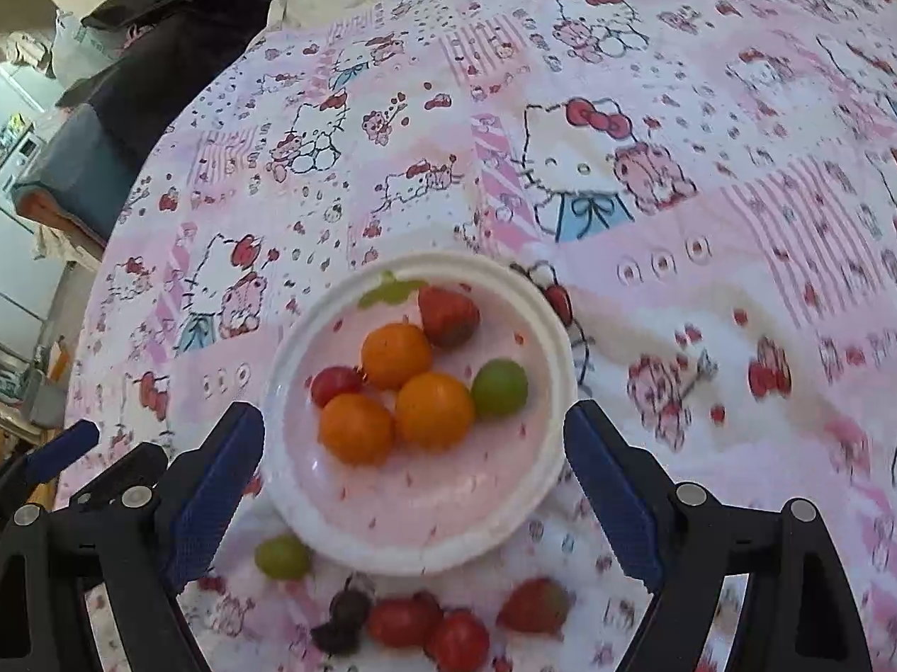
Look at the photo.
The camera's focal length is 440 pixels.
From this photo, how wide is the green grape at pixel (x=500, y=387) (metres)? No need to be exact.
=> 0.03 m
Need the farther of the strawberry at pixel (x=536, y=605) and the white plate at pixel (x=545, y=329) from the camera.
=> The white plate
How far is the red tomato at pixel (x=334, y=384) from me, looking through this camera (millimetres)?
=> 260 mm
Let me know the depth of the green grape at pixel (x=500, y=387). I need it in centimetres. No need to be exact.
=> 22 cm
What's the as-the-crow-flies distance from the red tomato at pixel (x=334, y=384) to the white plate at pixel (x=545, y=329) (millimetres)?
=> 129 mm
